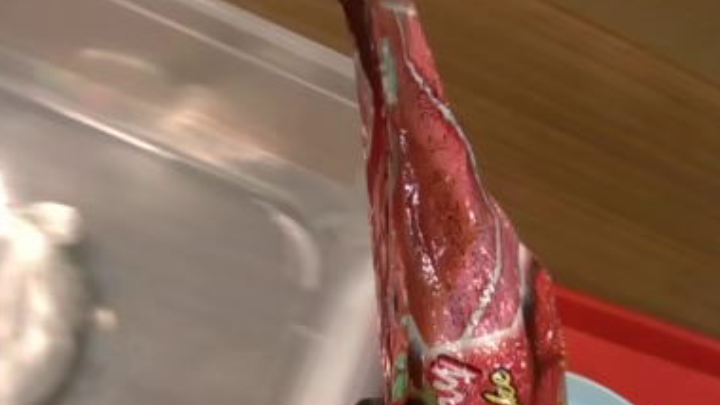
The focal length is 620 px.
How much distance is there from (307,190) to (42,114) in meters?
0.13

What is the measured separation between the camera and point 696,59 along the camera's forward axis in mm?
382

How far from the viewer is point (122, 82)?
29.4cm

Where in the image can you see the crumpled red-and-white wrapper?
[444, 267]

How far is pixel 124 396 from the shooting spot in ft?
0.81

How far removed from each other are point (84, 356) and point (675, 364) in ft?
0.91

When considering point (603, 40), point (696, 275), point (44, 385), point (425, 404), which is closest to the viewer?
point (425, 404)

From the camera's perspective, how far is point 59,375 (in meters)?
0.24

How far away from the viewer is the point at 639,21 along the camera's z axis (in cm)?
37.6

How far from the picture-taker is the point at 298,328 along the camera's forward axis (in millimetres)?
274

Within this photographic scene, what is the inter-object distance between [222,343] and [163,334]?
0.02 m

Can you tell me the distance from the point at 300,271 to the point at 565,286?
130 mm

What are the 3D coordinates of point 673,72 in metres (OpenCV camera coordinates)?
(0.209, -0.086, 0.397)

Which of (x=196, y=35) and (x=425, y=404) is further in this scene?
(x=196, y=35)

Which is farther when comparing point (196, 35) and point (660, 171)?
point (660, 171)

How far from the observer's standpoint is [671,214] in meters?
0.35

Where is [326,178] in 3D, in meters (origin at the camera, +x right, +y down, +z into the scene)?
(-0.016, -0.011, 0.304)

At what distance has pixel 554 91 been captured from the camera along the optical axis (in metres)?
0.37

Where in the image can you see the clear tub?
(211, 156)
